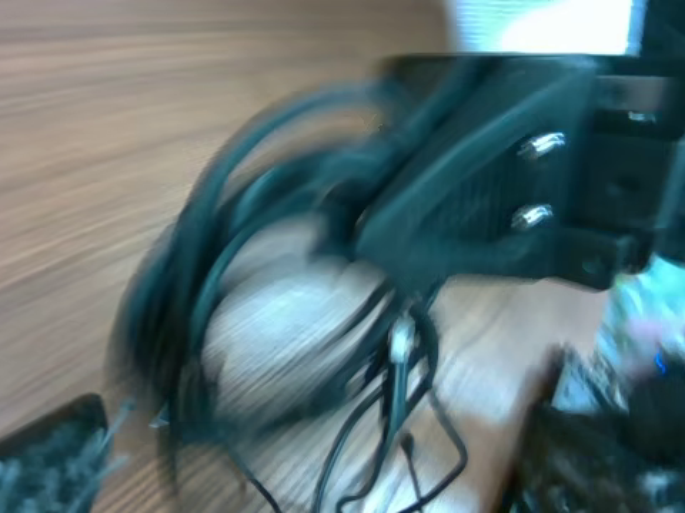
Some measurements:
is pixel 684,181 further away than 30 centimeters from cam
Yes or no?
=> No.
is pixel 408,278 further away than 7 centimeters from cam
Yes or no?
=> Yes.
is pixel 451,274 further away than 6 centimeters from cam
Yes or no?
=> Yes.
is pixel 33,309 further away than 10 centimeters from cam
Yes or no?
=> Yes.
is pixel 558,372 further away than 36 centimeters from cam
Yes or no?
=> Yes.
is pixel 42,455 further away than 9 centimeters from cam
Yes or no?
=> No.
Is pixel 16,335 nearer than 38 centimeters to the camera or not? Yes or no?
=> Yes.
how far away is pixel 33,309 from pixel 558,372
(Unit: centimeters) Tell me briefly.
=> About 54.7 centimeters.
